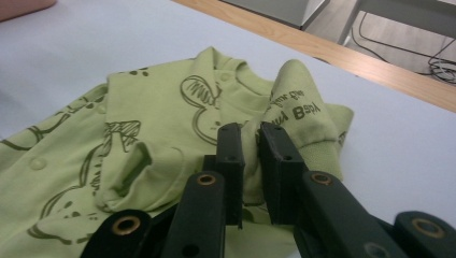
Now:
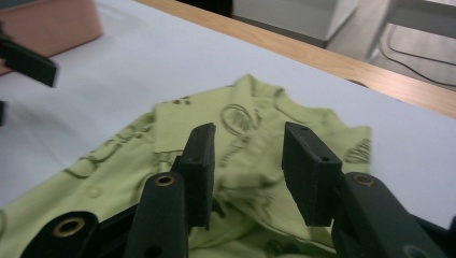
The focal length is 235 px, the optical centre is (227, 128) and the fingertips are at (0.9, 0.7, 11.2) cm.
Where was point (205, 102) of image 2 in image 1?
[165, 74]
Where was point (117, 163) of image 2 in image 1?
[64, 134]
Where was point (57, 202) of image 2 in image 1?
out of view
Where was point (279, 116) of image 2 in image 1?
[240, 89]
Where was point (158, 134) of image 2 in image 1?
[111, 105]
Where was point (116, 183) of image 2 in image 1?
[63, 154]
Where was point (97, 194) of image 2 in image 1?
[40, 166]
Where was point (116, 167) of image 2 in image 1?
[63, 138]
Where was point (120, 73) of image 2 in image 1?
[75, 44]
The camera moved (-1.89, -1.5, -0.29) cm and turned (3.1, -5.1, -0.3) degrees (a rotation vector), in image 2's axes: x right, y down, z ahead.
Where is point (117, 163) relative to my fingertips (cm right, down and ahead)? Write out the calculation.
Match in image 1: (64, 134)
Lens distortion: small
With the camera's turn undone = (64, 134) rotated by (-3.1, 5.1, 0.3) degrees = (93, 145)
Disparity in x = 93 - 117 = -24 px
Pixels from centre = 93 - 227 = -134 px
Depth = (focal length * move right - pixels from centre * move ahead) / disparity = (235 * (-1.89) - (-134) * (-0.29)) / (-24) = (-444.15 - 38.86) / (-24) = -483.01 / (-24) = 20.1 cm
Right of the camera = (x - centre x) * depth / focal length = (117 - 227) * 20.1 / 235 = -9.4 cm
Down from the camera = (y - centre y) * depth / focal length = (163 - 128) * 20.1 / 235 = 3.0 cm
Offset = (right, down, depth) - fingertips = (-9.4, 3.0, 20.1) - (0.9, 0.7, 11.2) = (-10.3, 2.3, 8.9) cm
Between the fingers? no
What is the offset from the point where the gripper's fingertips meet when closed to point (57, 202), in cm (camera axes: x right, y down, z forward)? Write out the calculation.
Match in image 1: out of view, so can't triangulate
Depth by eye: about 17.4 cm
Right of the camera: about -12.7 cm
Down from the camera: about 5.6 cm
Offset = (right, down, depth) - fingertips = (-12.7, 5.6, 17.4) - (0.9, 0.7, 11.2) = (-13.6, 4.9, 6.2) cm
Between the fingers? no
